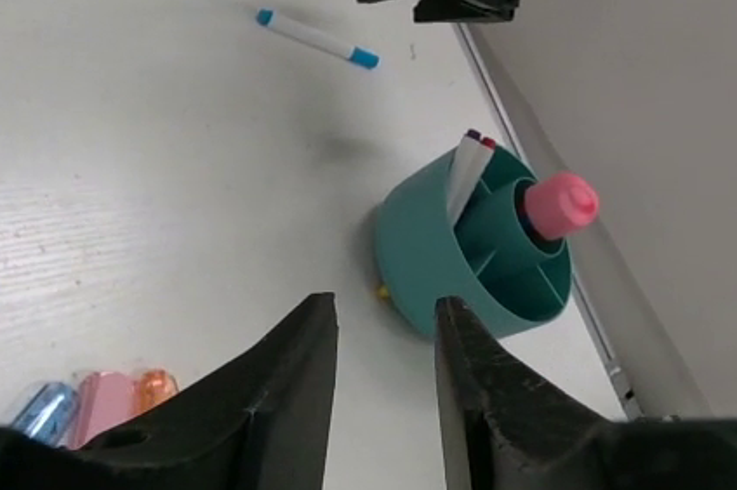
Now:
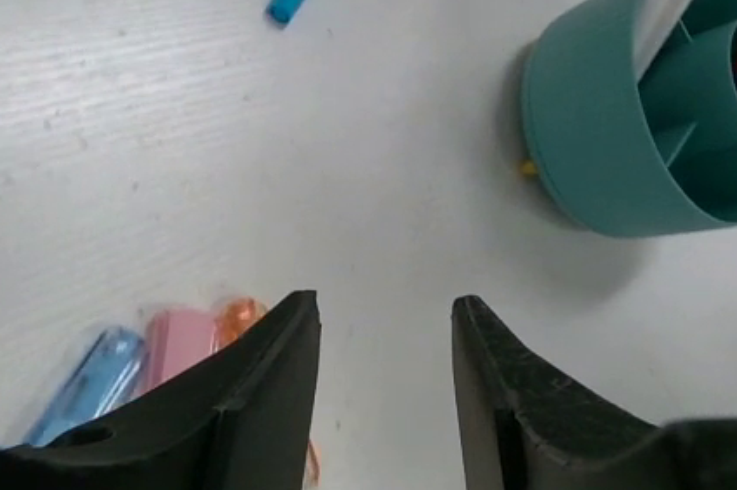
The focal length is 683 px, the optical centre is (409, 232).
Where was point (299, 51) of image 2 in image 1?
[206, 197]
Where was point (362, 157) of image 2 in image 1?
[251, 275]
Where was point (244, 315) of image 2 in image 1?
[156, 382]
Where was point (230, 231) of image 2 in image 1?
[147, 321]
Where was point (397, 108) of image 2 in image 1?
[278, 242]
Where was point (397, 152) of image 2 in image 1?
[278, 273]
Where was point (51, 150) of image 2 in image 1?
[18, 251]
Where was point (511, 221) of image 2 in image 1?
[370, 333]
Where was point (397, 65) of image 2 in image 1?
[279, 212]
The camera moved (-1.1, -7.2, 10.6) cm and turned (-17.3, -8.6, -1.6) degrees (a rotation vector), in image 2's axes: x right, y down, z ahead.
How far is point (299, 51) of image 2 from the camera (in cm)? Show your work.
Match in image 1: (206, 197)
Lens distortion: small
Corrected for the turn = (206, 197) rotated by (17.3, 8.6, 1.6) degrees = (309, -20)
Parallax in y = -20 − 51 = -71 px
Pixels from centre = -20 − 232 = -252 px
Depth = (focal length × move down − pixels from centre × move ahead) / parallax = (683 × (-7.2) − (-252) × 10.6) / (-71) = (-4917.6 − (-2671.2)) / (-71) = -2246.4 / (-71) = 31.6 cm
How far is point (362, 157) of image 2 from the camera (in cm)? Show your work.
Match in image 1: (251, 275)
Lens distortion: small
Corrected for the turn = (251, 275) rotated by (17.3, 8.6, 1.6) degrees = (356, 64)
Parallax in y = 64 − 157 = -93 px
Pixels from centre = 64 − 232 = -168 px
Depth = (focal length × move down − pixels from centre × move ahead) / parallax = (683 × (-7.2) − (-168) × 10.6) / (-93) = (-4917.6 − (-1780.8)) / (-93) = -3136.8 / (-93) = 33.7 cm
